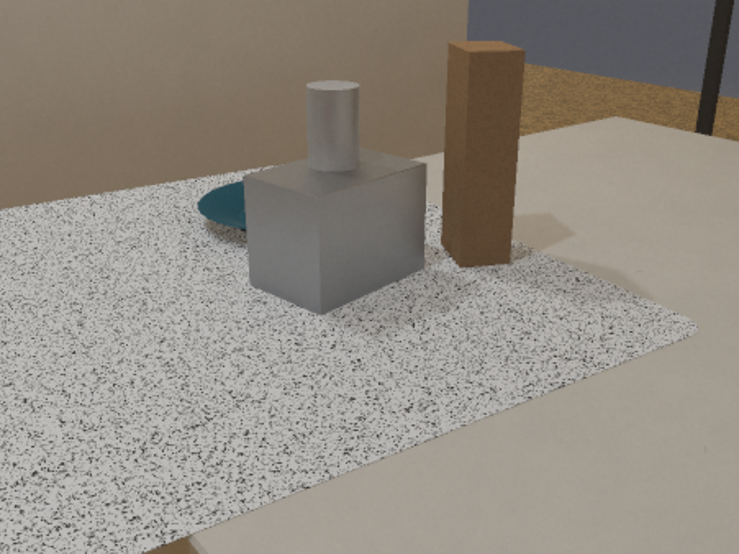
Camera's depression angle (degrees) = 24 degrees
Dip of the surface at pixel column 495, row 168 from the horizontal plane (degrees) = 90 degrees
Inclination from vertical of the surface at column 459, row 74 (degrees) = 0 degrees
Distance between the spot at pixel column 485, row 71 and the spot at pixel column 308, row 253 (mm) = 168 millimeters
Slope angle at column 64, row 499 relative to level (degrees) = 0 degrees
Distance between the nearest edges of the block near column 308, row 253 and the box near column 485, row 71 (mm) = 25 millimeters
